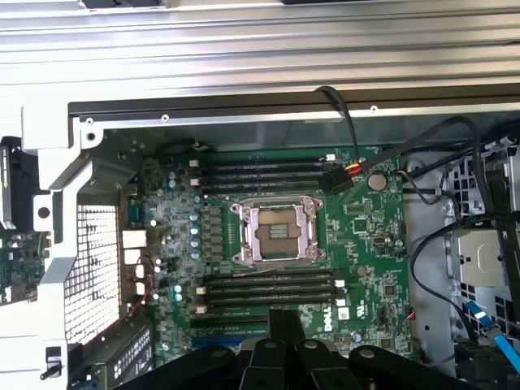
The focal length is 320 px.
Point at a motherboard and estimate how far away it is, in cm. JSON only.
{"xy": [248, 240], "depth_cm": 35.5}
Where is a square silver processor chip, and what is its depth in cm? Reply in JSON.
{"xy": [277, 225], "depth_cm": 35.7}
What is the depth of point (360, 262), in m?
0.357
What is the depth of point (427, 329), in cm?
36.5
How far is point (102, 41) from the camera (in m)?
0.386
